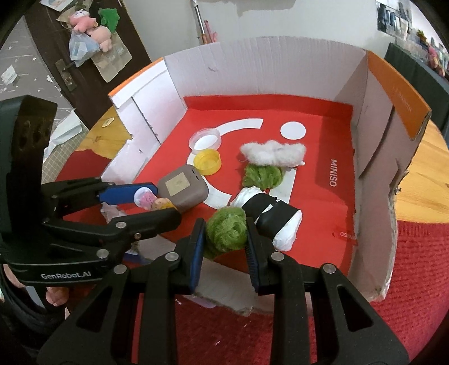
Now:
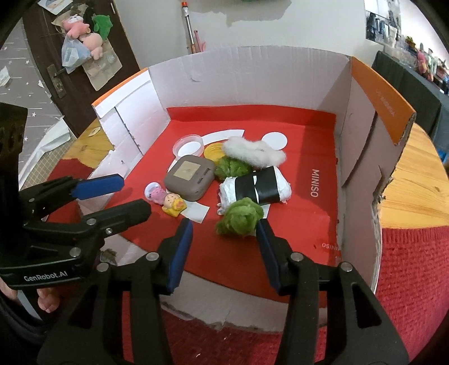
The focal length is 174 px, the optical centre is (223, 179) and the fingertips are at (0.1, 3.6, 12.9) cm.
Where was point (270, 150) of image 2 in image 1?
[289, 147]
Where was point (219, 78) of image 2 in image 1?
[238, 68]
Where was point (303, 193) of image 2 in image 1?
[322, 182]
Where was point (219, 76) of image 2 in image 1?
[237, 65]
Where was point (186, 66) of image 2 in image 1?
[203, 56]
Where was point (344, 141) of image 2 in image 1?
[360, 132]
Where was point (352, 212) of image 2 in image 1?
[368, 203]
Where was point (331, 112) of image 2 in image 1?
[348, 104]
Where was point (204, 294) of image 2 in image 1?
[230, 281]
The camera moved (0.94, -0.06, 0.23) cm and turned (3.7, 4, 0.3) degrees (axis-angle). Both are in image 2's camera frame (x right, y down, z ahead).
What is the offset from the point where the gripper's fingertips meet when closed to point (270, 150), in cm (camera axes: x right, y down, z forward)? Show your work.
In image 1: (289, 147)
Lens distortion: small
Without the rotation = (289, 147) rotated by (-3.7, -4, -0.3) degrees = (275, 159)
Shift in y = 159 - 150 = 9 px, too small to triangulate
Estimated depth: about 16.1 cm
Right of the camera: about 4.6 cm
Down from the camera: about -2.7 cm
Offset = (right, down, depth) - fingertips = (4.6, -2.7, 16.1) - (0.1, 3.6, 12.9) = (4.5, -6.3, 3.2) cm
If I closed now, would that point be between the fingertips? no
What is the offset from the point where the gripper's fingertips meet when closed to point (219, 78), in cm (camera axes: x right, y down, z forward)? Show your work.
In image 1: (238, 68)
Lens distortion: too large to triangulate
Estimated depth: about 20.0 cm
Right of the camera: about -0.4 cm
Down from the camera: about -13.1 cm
Offset = (right, down, depth) - fingertips = (-0.4, -13.1, 20.0) - (0.1, 3.6, 12.9) = (-0.5, -16.7, 7.1) cm
If I closed now, would that point be between the fingertips? no
